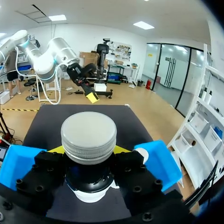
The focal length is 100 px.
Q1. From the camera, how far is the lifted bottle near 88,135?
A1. Estimated at 7.0 centimeters.

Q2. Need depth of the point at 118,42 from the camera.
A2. I'd say 365.4 centimeters.

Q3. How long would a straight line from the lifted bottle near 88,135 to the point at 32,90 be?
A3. About 314.0 centimeters apart.

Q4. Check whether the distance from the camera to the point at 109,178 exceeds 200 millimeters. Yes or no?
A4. no

